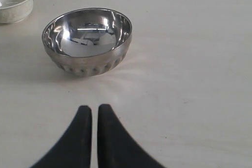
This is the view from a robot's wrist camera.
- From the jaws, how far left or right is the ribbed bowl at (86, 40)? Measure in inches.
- 0.4 inches to the left
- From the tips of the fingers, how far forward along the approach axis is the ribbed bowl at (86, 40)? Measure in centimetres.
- around 26.8 centimetres
